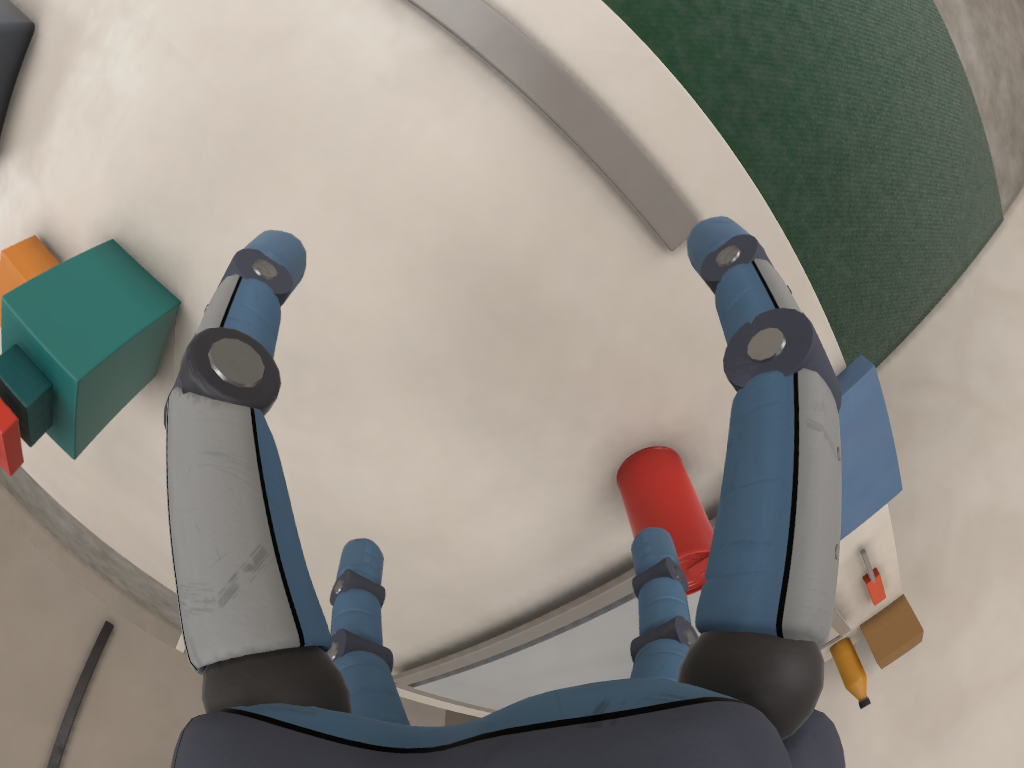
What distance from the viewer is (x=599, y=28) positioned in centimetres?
19.9

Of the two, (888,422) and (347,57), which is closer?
(347,57)

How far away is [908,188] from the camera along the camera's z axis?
1.010m

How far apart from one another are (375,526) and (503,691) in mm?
467

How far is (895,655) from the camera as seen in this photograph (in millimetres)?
660

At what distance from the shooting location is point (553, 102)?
8.67 inches

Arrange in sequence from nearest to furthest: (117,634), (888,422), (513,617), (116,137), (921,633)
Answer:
1. (116,137)
2. (888,422)
3. (513,617)
4. (921,633)
5. (117,634)

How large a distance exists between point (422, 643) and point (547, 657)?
0.194 metres

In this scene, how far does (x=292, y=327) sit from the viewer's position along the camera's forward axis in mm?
301

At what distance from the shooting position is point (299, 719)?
29mm

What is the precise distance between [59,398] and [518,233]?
0.346m

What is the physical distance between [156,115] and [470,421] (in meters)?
0.364

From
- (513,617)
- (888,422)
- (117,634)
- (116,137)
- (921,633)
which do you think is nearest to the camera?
(116,137)

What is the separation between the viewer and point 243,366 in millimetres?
61

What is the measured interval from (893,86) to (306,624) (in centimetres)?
190.1

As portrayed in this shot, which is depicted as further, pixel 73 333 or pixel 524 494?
pixel 524 494

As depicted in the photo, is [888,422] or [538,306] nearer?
[538,306]

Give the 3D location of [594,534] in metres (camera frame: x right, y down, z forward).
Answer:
(0.088, 0.160, 0.434)

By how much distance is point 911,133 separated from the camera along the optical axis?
2.937 ft

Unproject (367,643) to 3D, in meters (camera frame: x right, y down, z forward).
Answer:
(-0.045, 0.082, 0.113)

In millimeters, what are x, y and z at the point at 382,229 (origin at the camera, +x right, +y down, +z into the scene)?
(-87, -103, 267)

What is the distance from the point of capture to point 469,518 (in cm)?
41.4

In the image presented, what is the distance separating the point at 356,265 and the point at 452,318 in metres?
0.079
